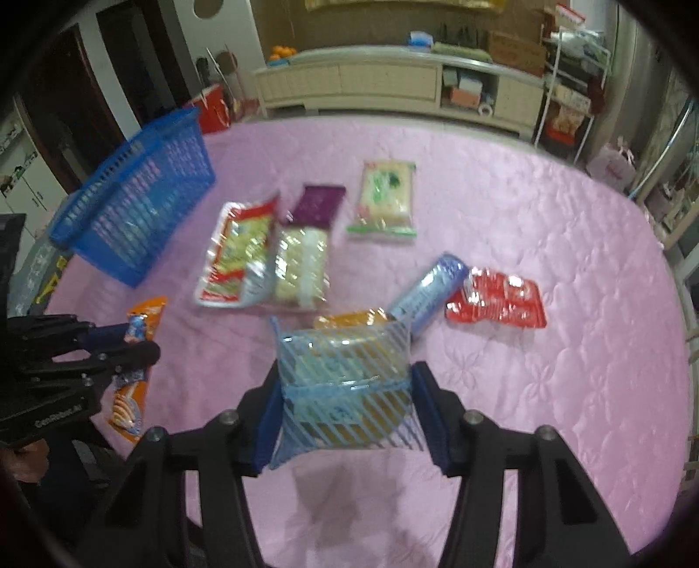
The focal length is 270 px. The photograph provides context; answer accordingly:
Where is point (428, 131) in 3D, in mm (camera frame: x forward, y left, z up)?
(367, -130, 275)

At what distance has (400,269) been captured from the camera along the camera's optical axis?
23.7cm

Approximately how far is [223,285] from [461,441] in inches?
9.61

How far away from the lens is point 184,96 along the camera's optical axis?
2211 mm

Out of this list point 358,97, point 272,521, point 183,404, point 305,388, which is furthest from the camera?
point 358,97

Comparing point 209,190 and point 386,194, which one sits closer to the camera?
point 386,194

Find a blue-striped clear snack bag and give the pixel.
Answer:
(345, 393)

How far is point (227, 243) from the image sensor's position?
0.887ft

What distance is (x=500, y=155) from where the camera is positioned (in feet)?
1.063

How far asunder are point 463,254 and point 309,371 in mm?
200

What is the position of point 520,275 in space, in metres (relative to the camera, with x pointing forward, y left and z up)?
(0.221, -0.165, 0.021)

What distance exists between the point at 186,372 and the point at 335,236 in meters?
0.198

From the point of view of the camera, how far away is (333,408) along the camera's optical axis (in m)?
0.093

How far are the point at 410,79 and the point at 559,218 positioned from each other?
1.347 m

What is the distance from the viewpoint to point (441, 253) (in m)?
0.242

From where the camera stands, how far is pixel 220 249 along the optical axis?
266 mm

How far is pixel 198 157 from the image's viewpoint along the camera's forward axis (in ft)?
0.974

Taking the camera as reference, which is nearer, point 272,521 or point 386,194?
point 272,521
